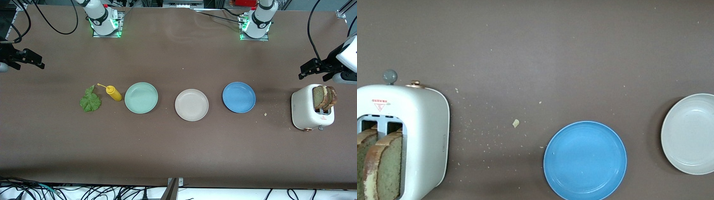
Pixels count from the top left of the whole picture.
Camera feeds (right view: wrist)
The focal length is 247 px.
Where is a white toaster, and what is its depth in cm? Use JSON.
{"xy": [425, 135], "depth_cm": 43.3}
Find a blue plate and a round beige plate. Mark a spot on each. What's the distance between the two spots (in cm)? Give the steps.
Blue plate: pixel (584, 162), depth ≈ 59.4 cm
Round beige plate: pixel (701, 134), depth ≈ 60.1 cm
Difference in the image plane ≈ 29.7 cm
Depth difference = 60.1 − 59.4 = 0.7 cm
Total distance = √(difference in the image plane² + depth difference²) = √(29.7² + 0.7²) = 29.7 cm
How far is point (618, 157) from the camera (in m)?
0.592
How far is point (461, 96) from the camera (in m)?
0.568
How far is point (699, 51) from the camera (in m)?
0.593
